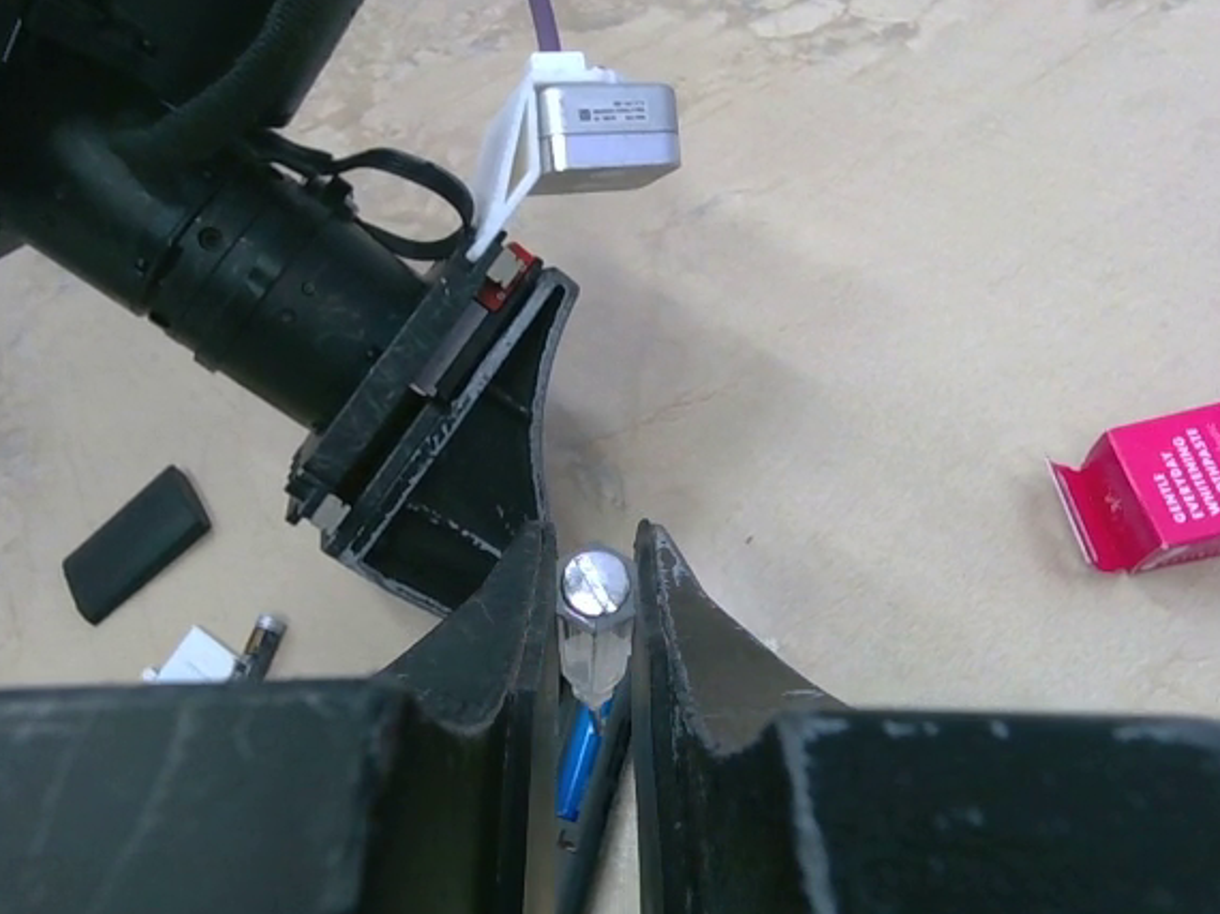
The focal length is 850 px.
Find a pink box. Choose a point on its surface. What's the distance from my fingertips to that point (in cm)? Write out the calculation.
Where the fingertips would meet: at (597, 542), depth ≈ 14.9 cm
Pink box: at (1171, 491), depth ≈ 22.9 cm
Ahead = object depth − fingertip depth = 22.9 − 14.9 = 8.0 cm
Right of the fingertips ≈ 15.7 cm
Down from the fingertips ≈ -0.4 cm
Distance = √(ahead² + right² + down²) = √(8.0² + 15.7² + (-0.4)²) = 17.6 cm
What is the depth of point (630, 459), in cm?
31.5
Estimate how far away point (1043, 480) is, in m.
0.27
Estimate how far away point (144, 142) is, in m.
0.19
